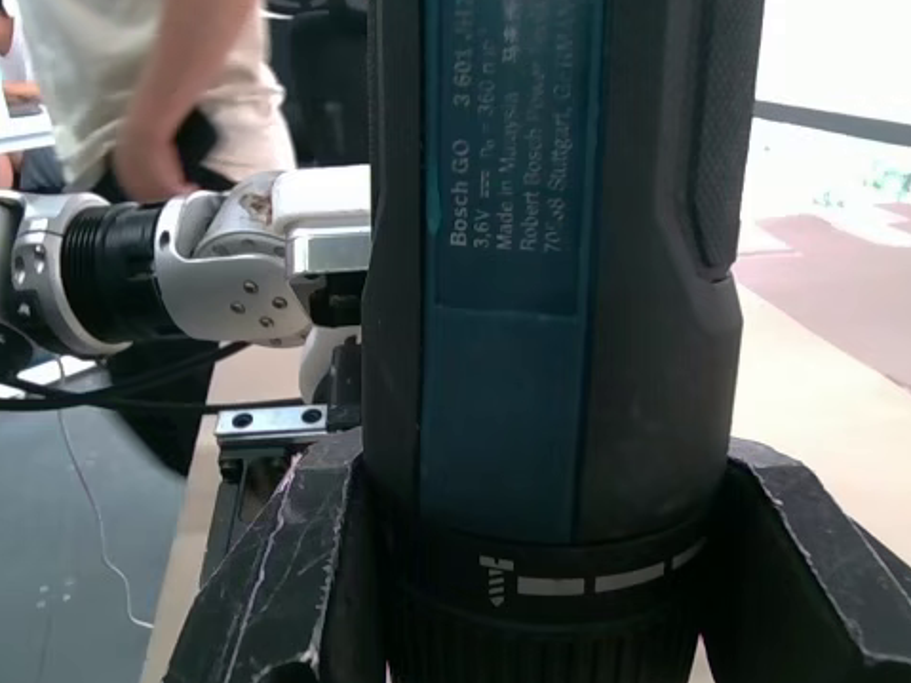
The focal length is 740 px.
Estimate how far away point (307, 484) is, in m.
0.072
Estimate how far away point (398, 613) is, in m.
0.077
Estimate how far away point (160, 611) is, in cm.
27.3
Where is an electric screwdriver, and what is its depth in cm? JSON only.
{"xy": [567, 82], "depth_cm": 6.0}
